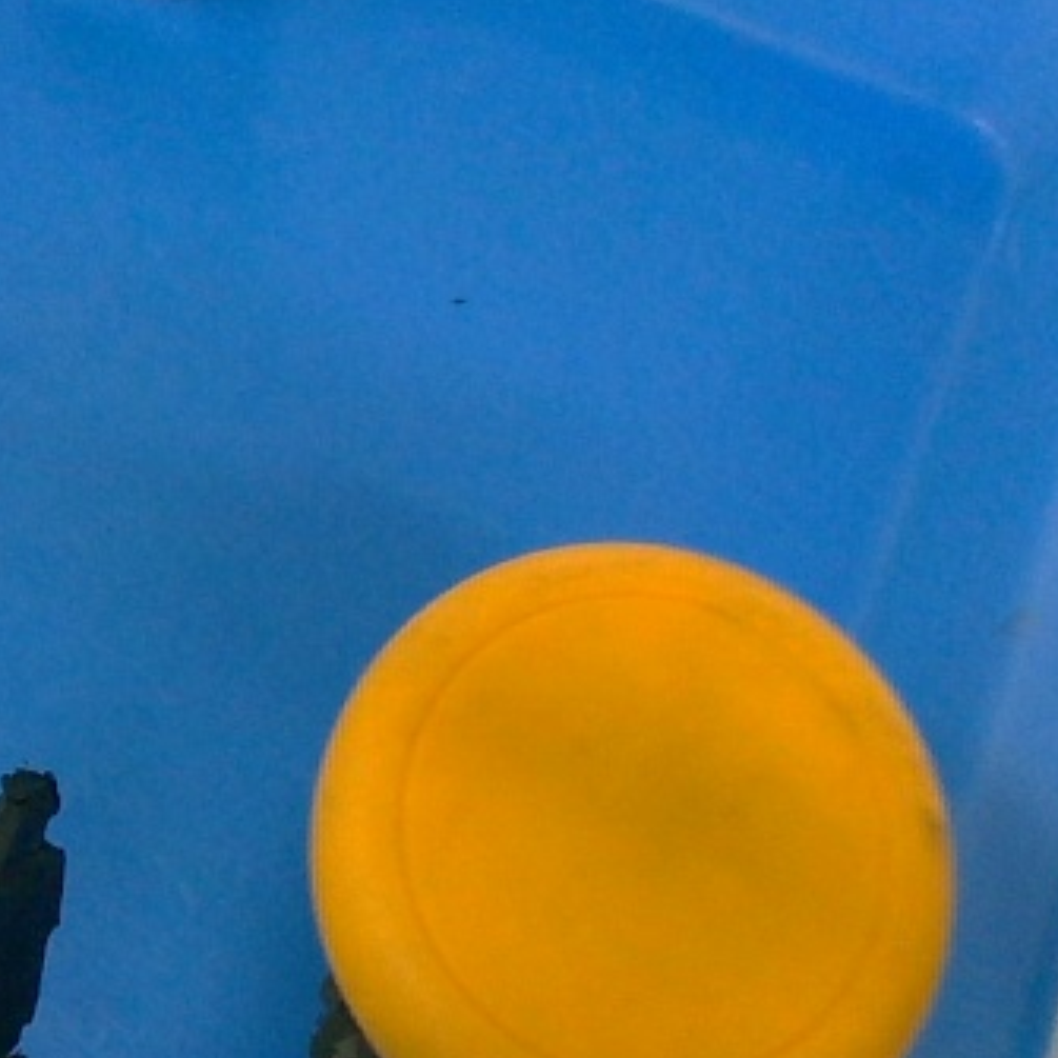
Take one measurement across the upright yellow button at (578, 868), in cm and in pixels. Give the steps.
Real size ≈ 3.8 cm
Opposite edges: (311, 868), (952, 868)
Size in pixels = 952 - 311 = 641 px
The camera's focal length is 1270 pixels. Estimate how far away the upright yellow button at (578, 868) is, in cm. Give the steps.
Depth = focal length · real size / size in pixels = 1270 · 3.8 / 641 = 7.5 cm
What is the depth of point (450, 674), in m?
0.08
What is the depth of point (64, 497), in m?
0.16
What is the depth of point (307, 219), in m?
0.18
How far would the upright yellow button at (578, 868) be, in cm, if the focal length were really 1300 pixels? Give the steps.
Depth = focal length · real size / size in pixels = 1300 · 3.8 / 641 = 7.7 cm
